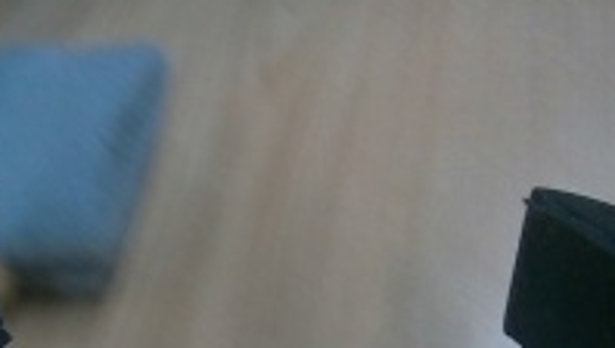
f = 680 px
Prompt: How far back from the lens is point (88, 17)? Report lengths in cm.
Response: 21.8 cm or so.

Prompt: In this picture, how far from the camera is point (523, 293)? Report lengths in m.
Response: Estimated at 0.103 m.

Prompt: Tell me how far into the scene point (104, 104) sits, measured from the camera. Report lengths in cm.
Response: Its depth is about 16.8 cm.

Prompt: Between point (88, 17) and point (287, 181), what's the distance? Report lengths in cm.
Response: Straight line: 9.7 cm.

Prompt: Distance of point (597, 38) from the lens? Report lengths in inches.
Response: That's 8.0 in.

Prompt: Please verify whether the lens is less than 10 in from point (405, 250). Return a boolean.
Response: True

